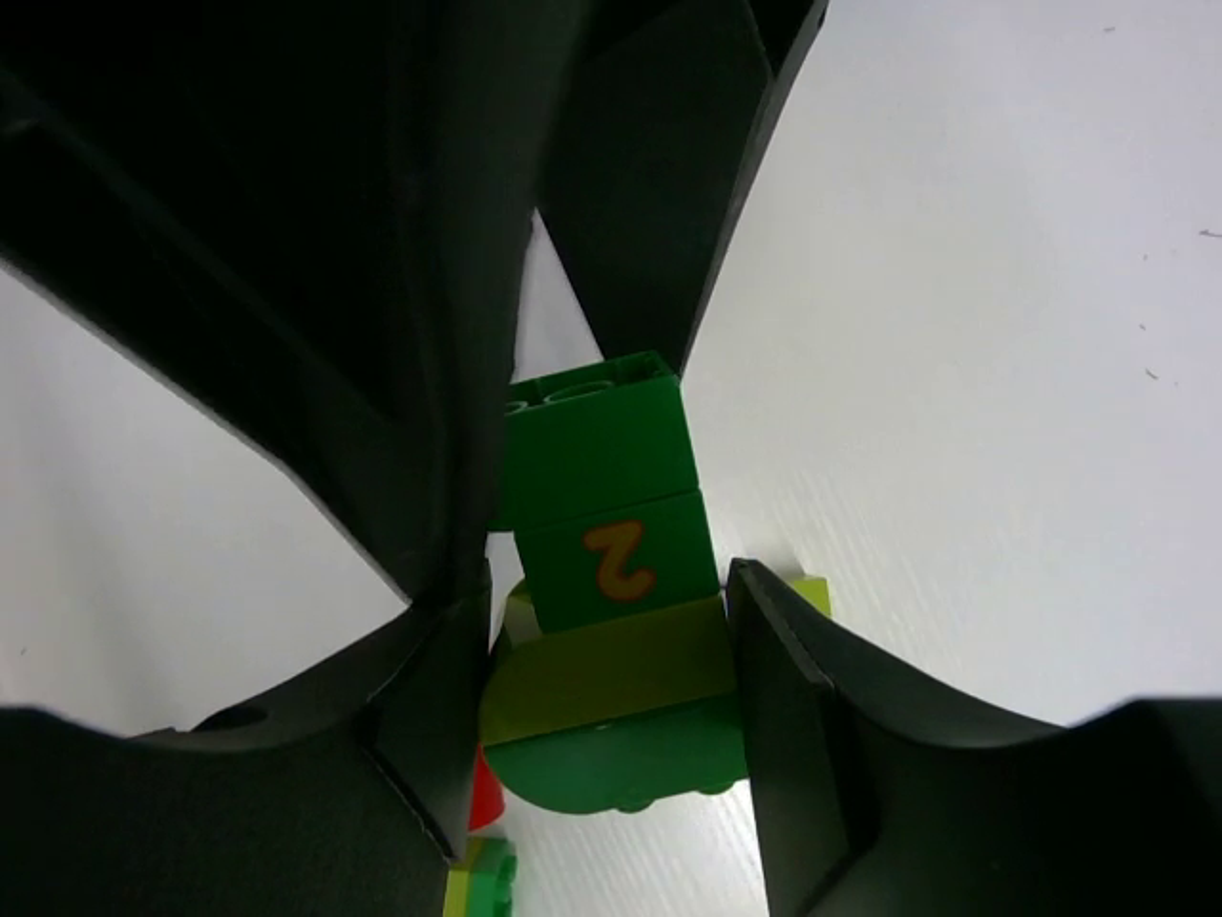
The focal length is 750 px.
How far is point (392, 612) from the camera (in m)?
0.301
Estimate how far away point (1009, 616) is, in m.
0.303
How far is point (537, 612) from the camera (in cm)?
12.6
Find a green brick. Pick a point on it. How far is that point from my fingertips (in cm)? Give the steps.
Where the fingertips would meet: pixel (610, 577), depth ≈ 14.9 cm
Green brick: pixel (596, 434), depth ≈ 11.8 cm
Ahead = object depth - fingertip depth = 11.8 - 14.9 = -3.1 cm
Right of the fingertips ≈ -0.2 cm
Down from the fingertips ≈ -2.7 cm
Total distance = √(ahead² + right² + down²) = √((-3.1)² + (-0.2)² + (-2.7)²) = 4.1 cm
